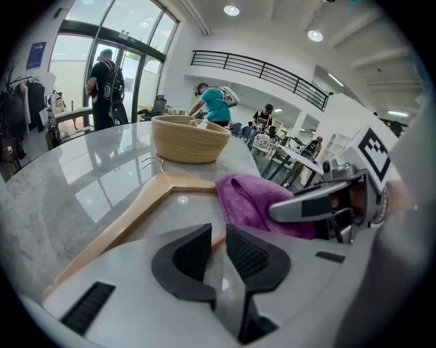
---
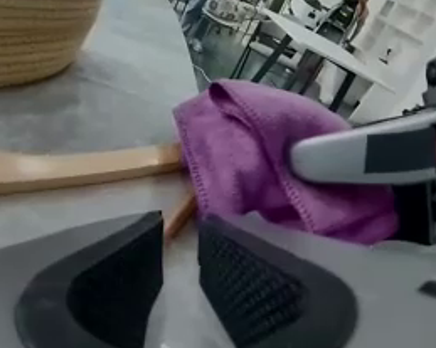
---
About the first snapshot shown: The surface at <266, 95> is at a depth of 136.3 in.
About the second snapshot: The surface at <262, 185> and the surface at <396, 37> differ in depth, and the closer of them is the surface at <262, 185>.
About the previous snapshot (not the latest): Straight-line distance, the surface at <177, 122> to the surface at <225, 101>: 64.0 in.
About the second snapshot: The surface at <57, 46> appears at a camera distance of 6.6 in.
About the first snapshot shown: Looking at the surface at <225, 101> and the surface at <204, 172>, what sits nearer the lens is the surface at <204, 172>.
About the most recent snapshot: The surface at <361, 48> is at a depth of 134.8 in.
